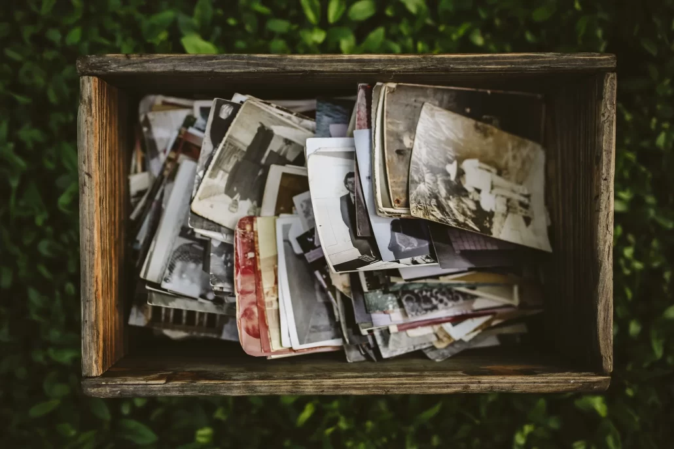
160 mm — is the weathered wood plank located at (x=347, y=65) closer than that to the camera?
No.
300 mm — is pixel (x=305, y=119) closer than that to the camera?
No.
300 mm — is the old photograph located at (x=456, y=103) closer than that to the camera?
No.
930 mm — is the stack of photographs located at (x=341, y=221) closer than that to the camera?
Yes.
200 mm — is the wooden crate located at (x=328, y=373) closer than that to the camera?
No.
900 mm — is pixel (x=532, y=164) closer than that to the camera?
Yes.
